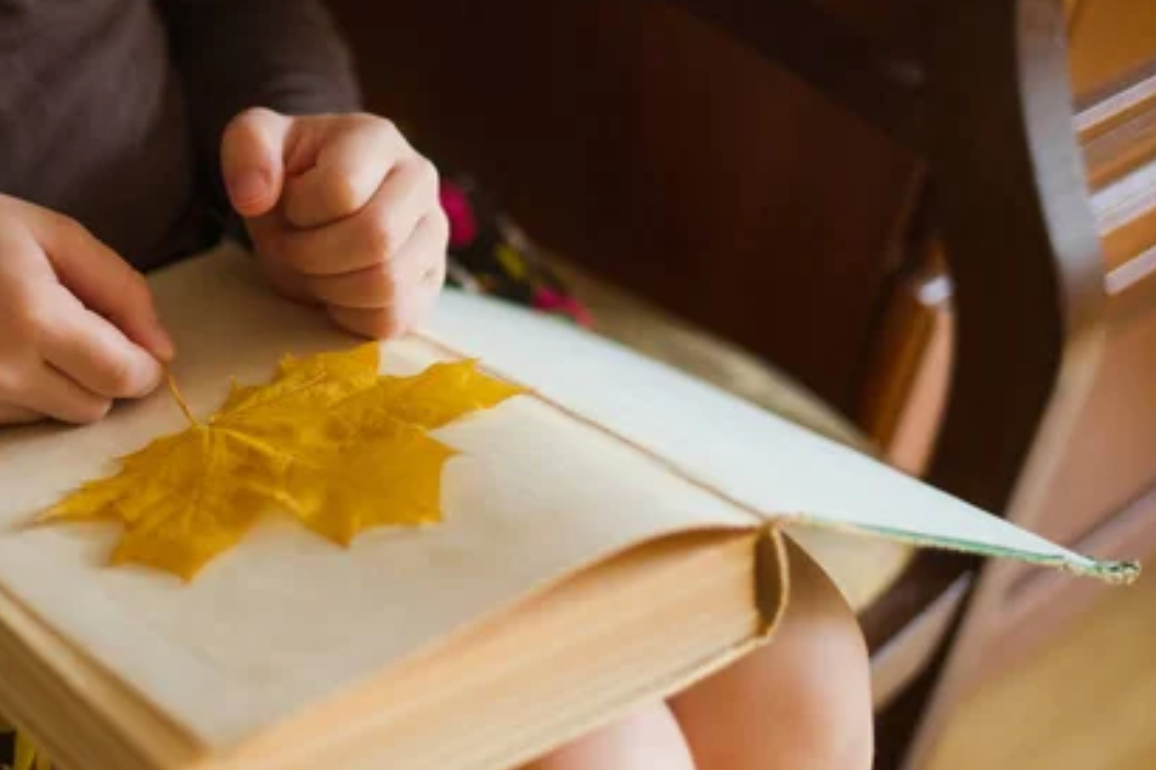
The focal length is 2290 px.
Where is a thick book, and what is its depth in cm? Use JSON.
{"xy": [348, 633], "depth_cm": 60.7}
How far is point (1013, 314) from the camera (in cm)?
85.7
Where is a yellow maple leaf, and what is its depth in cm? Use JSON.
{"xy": [291, 458], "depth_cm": 67.1}
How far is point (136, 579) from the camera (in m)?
0.631
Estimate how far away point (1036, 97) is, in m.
0.846
